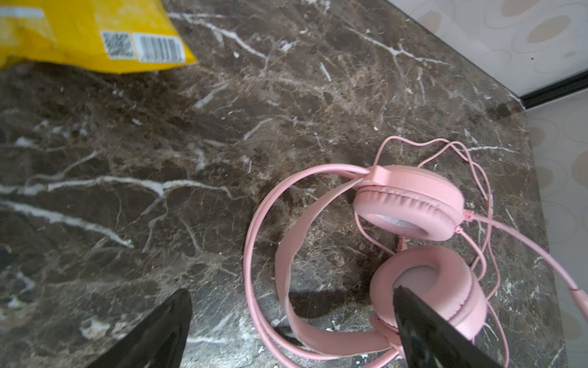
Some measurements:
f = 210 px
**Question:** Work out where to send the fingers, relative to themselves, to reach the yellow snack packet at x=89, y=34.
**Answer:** 12.6 centimeters to the left, 10.8 centimeters up, 9.5 centimeters forward

